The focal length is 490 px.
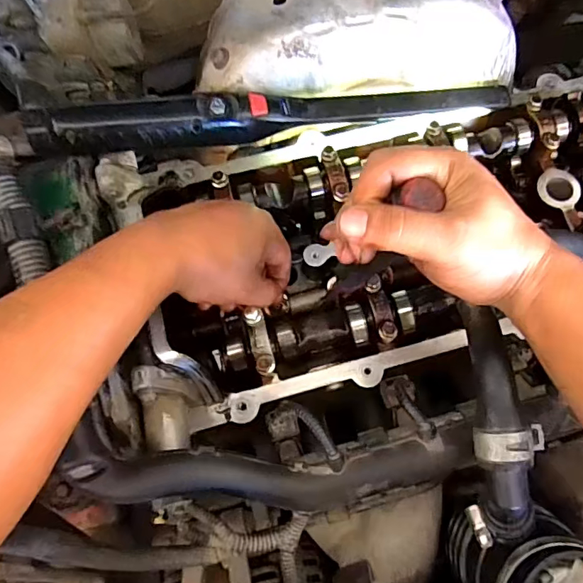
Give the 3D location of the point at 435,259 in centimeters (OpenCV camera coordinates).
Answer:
(7.0, -1.5, 23.2)

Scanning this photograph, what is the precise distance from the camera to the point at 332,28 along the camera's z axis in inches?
15.17

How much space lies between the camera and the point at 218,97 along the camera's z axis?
1.179 feet

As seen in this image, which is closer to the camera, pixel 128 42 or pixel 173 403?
pixel 173 403

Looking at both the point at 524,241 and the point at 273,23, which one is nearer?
the point at 524,241

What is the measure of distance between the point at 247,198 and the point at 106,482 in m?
0.23

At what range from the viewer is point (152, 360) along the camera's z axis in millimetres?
332

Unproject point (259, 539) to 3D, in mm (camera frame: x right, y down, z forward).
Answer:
(-20, 159, 311)

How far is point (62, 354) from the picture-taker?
0.23m

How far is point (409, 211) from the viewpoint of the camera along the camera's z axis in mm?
232

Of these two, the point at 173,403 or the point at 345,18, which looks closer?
the point at 173,403

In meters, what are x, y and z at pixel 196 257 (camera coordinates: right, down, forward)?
(-0.058, -0.021, 0.305)

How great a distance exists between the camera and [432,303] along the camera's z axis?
0.36 meters

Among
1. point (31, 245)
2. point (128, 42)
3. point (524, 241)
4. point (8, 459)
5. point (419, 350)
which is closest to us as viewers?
point (8, 459)

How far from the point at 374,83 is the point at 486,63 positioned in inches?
3.97

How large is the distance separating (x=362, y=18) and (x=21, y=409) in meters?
0.36

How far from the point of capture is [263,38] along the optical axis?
14.77 inches

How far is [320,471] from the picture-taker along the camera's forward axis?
0.30 meters

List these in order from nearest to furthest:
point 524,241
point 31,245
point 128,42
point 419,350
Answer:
1. point 524,241
2. point 31,245
3. point 419,350
4. point 128,42

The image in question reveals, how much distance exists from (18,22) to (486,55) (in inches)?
16.19

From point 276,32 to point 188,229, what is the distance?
7.12 inches

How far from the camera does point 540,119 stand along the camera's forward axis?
1.325 ft

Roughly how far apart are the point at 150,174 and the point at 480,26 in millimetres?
301
